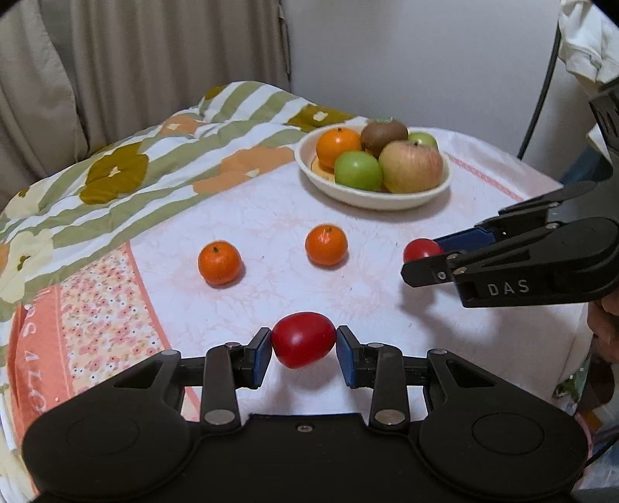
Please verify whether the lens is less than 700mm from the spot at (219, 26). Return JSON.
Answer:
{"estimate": false}
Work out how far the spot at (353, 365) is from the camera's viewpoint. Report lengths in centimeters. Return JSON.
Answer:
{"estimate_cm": 10.6}
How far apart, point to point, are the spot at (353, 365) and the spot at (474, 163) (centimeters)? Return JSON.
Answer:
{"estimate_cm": 43.7}
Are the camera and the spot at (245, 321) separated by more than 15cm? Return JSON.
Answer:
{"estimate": true}
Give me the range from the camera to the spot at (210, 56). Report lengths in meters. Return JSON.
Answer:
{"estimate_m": 1.019}
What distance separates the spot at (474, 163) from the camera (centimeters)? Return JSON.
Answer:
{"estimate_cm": 38.9}
